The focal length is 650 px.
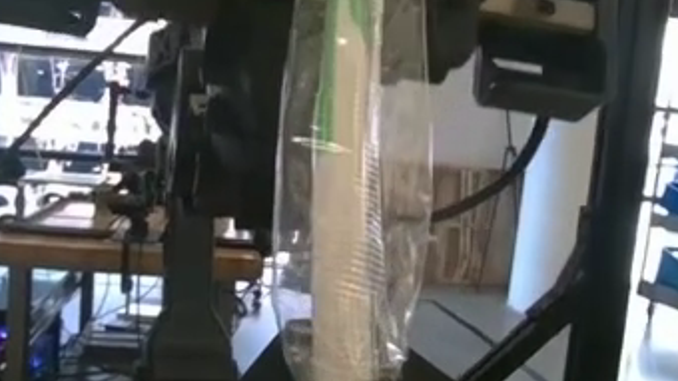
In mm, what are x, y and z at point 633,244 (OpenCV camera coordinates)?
(249, 47, 576)

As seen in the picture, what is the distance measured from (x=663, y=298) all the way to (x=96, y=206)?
352.3 centimetres

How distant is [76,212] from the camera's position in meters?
2.141

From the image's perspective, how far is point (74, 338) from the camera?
2.614m

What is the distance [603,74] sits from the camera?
195 millimetres

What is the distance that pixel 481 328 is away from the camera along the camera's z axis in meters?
4.022

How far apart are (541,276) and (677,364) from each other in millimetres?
876

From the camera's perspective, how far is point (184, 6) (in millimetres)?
178

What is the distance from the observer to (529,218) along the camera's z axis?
4308mm

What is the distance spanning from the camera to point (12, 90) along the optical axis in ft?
12.285

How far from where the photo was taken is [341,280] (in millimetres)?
83

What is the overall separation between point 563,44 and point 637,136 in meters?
0.411

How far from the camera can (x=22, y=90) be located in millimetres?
3752

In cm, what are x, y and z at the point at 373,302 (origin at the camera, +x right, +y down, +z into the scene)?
(0.4, 1.4, 8.4)

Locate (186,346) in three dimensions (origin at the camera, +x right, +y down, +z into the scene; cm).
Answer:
(-12.3, 12.5, 50.3)
